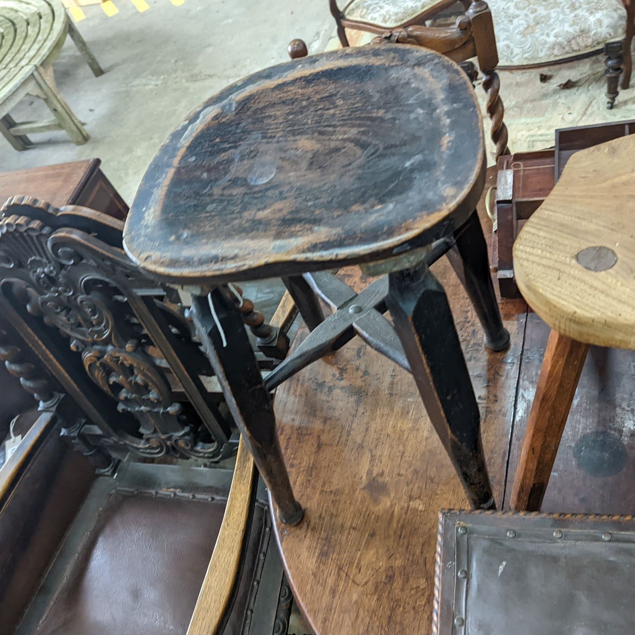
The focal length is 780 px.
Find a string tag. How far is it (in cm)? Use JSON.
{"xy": [217, 320], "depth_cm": 89.3}
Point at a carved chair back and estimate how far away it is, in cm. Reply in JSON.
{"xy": [84, 327], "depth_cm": 114.3}
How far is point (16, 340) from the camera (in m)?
1.21
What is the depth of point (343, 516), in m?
1.14
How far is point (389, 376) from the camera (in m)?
1.32
